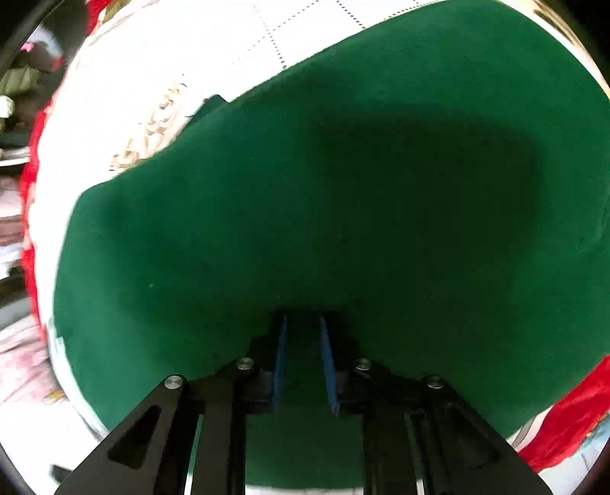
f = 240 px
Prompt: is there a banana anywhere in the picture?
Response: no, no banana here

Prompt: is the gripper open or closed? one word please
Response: open

Prompt: I'd like the distance from the camera to the green garment @ x=343, y=183. Roughly is fine. Reply in plain English.
Response: The depth is 10cm.

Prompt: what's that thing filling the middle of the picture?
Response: a piece of dark green fabric

Prompt: Based on this photo, what's the distance between the green garment @ x=343, y=183 and the spot at x=445, y=129? Roughly is fine. Reply in plain English.
Response: Around 6cm, point to point.

